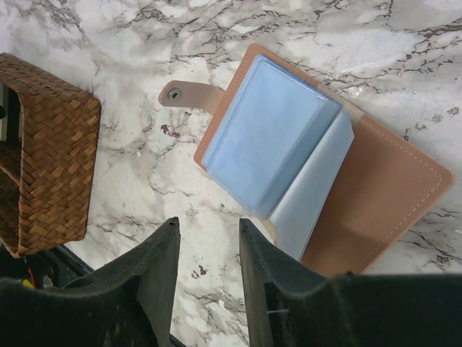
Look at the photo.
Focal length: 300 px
The estimated depth of the card holder located at [388, 183] from the camera is 16.4 cm.
For the fingers to line up with the card holder located at [388, 183], the hand should shift 9.9 cm to the right.
